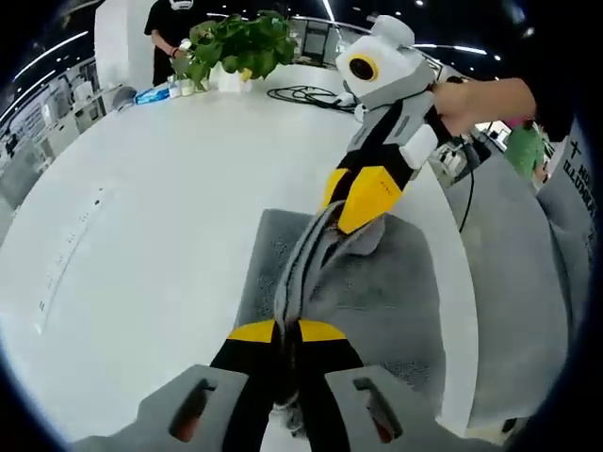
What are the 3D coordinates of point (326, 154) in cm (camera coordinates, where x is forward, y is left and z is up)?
(32.1, -5.3, 12.6)

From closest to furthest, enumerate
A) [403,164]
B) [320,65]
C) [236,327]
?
[403,164] < [236,327] < [320,65]

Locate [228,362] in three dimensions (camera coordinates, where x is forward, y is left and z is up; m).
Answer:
(0.063, 0.026, -0.052)

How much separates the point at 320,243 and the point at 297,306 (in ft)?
0.15

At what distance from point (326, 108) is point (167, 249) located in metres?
0.52

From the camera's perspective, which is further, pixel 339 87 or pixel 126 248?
pixel 339 87

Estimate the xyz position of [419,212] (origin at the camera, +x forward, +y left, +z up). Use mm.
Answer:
(270, -196, 26)

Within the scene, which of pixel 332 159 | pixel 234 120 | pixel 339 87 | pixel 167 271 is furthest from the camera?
pixel 339 87

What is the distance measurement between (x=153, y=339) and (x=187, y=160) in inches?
10.13

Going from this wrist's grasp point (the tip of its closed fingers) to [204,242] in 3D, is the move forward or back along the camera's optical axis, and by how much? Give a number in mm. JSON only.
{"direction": "forward", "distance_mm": 66}

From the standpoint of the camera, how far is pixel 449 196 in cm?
32.4

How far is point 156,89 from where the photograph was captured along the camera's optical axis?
1.611ft

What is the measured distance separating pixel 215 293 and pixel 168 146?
0.30m

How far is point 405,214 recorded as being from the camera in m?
0.26

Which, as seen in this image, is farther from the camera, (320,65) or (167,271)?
(320,65)

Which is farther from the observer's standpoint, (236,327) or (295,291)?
(236,327)

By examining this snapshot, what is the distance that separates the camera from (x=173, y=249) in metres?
0.18

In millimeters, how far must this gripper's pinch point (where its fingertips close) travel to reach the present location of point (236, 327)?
57

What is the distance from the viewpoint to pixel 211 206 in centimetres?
22.0

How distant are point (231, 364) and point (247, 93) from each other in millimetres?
666

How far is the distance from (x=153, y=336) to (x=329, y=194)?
197 millimetres

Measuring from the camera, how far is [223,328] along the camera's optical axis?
0.14 meters

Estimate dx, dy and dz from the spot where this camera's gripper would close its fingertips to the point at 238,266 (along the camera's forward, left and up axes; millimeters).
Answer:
(56, 50, 15)

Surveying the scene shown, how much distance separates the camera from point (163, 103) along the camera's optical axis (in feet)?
1.51

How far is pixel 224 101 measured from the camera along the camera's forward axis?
0.45m

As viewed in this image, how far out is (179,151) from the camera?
0.28 meters

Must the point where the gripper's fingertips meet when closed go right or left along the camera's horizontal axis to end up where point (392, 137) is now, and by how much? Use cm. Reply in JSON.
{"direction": "right", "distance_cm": 7.2}
